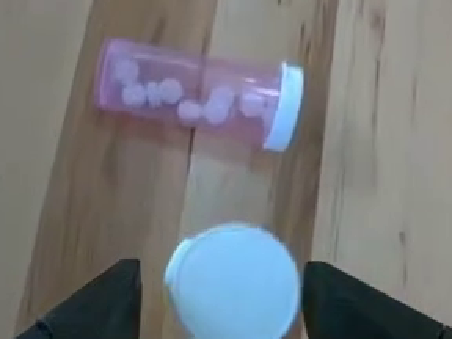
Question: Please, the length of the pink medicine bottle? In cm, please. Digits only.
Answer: 6.4

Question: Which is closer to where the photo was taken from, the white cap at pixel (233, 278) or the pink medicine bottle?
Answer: white cap

